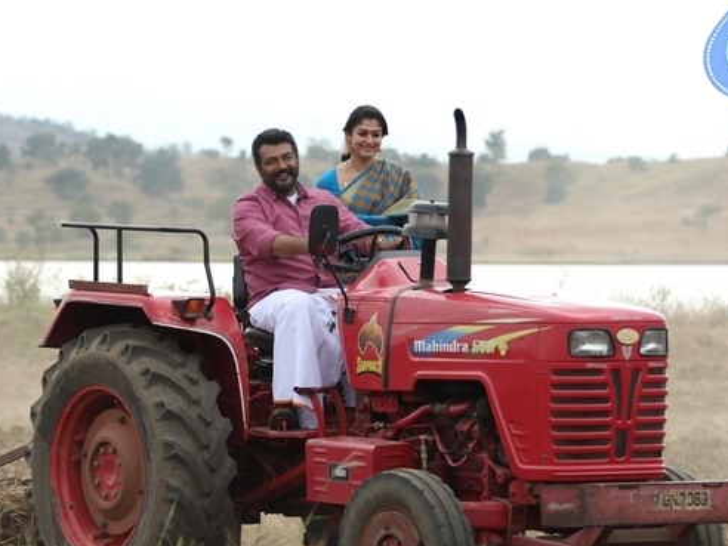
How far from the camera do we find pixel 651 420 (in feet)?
42.6

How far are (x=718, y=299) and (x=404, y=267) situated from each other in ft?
83.4

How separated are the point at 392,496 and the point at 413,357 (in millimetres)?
1001

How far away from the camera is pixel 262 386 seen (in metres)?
14.8

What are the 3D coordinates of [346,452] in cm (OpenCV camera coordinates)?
(-7, 73, 1342)

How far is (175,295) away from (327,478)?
64.4 inches

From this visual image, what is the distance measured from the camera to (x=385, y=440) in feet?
45.0

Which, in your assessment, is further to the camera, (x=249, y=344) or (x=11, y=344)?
(x=11, y=344)

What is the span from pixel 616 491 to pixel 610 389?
0.49 metres

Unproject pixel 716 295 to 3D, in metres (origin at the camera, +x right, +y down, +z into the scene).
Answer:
(4.29, 0.27, 40.23)

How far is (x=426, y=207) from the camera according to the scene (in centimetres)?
1345

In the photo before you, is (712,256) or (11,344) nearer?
(11,344)

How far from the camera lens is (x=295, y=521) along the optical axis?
764 inches

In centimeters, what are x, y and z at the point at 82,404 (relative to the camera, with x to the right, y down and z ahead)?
(-130, 61, 1523)

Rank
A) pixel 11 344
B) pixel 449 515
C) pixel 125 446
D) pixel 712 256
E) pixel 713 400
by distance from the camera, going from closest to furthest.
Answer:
pixel 449 515 → pixel 125 446 → pixel 713 400 → pixel 11 344 → pixel 712 256

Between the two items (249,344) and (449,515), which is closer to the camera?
(449,515)

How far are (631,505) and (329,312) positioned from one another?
2370mm

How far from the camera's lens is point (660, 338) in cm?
1305

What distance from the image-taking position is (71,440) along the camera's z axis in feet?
50.5

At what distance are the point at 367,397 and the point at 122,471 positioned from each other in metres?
1.29

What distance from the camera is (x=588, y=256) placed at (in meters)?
79.2

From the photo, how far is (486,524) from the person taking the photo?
41.2 ft

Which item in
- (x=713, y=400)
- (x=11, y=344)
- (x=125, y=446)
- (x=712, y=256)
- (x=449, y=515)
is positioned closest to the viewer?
(x=449, y=515)
